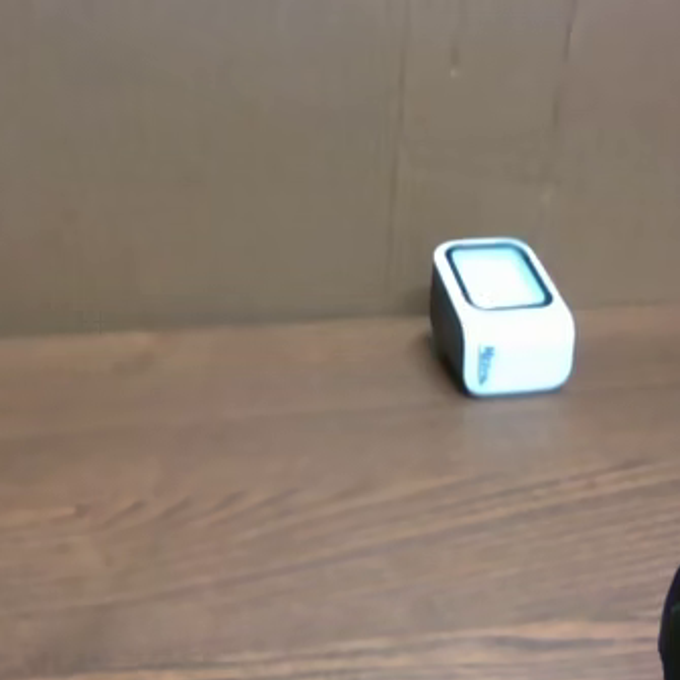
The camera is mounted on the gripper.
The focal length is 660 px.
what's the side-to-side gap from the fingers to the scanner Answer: right: 151 millimetres
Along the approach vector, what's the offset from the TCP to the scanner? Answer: around 397 millimetres
